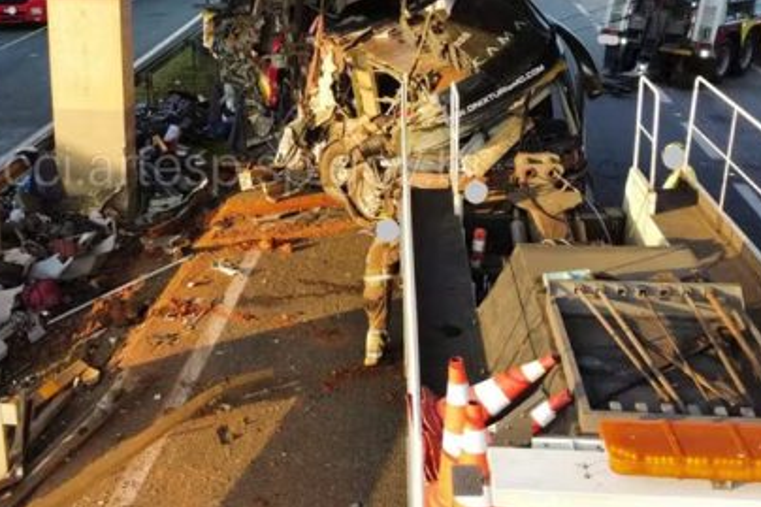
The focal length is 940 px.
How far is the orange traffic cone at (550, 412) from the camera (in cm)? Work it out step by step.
Edges: (569, 391), (531, 432)
True size ≈ 26.6 cm
Size in pixels = sqrt((569 - 531)^2 + (432 - 391)^2) = 56 px
Distance = focal length * true size / size in pixels = 940 * 26.6 / 56 = 446.5 cm
